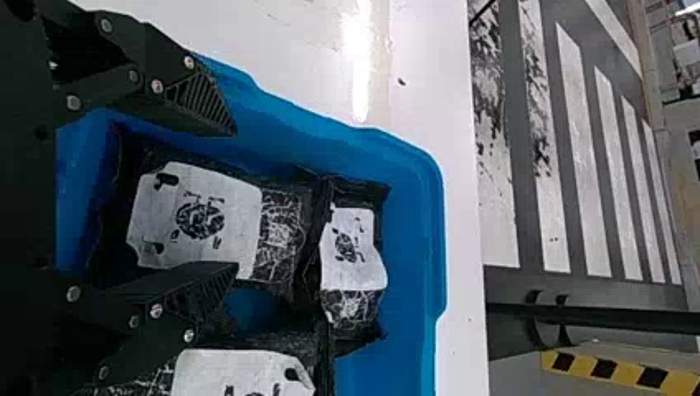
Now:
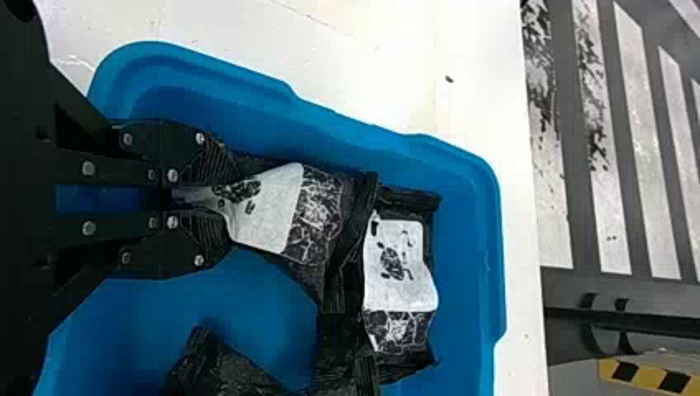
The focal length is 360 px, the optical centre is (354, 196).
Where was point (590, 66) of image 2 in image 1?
[535, 80]
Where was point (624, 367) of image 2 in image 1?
[563, 357]
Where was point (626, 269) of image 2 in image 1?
[565, 268]
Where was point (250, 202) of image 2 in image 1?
moved
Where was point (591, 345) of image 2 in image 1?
[535, 338]
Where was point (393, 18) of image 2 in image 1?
[351, 23]
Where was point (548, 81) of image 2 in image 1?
[498, 92]
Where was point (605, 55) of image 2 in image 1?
[548, 70]
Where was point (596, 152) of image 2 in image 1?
[541, 159]
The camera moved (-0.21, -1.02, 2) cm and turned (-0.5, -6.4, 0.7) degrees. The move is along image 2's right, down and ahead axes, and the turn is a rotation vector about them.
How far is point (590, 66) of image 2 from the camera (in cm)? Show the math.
Match in image 1: (535, 80)
Lens distortion: small
Without the rotation = (535, 80) rotated by (0.5, 6.4, -0.7) degrees = (588, 66)
Parallax in x = 588 - 590 = -2 px, too small to triangulate
Depth by eye ≈ 240.8 cm
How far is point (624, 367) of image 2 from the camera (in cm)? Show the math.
Match in image 1: (563, 357)
Lens distortion: small
Without the rotation = (563, 357) rotated by (0.5, 6.4, -0.7) degrees = (622, 362)
Parallax in y = 362 - 367 = -5 px, too small to triangulate
Depth by eye ≈ 176.6 cm
